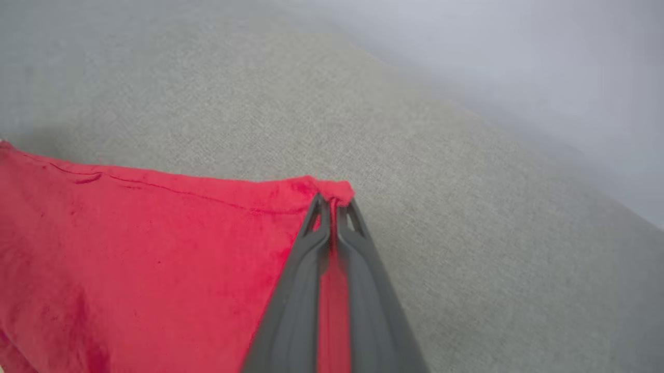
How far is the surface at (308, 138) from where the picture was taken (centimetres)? 25 cm
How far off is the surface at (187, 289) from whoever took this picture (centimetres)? 19 cm
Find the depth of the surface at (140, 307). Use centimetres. 18 cm
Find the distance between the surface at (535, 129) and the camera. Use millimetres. 411 mm
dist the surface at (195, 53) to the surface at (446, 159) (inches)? 12 in
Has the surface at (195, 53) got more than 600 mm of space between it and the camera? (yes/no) no
